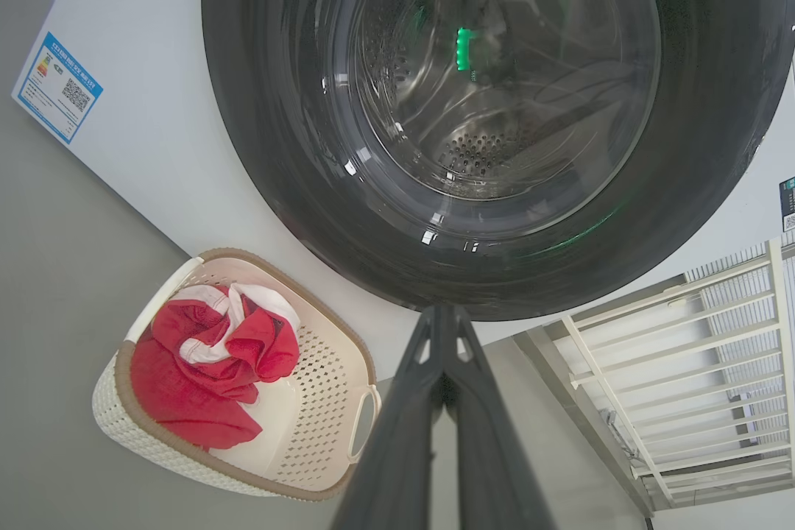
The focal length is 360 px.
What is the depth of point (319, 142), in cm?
40.5
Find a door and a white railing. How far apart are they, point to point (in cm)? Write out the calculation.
Door: pixel (302, 184), depth ≈ 41.6 cm
White railing: pixel (671, 352), depth ≈ 144.9 cm
Difference in the image plane ≈ 120.7 cm
Depth difference = 144.9 − 41.6 = 103.3 cm
Total distance = √(difference in the image plane² + depth difference²) = √(120.7² + 103.3²) = 158.9 cm
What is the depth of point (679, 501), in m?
1.818
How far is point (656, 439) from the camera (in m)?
1.666
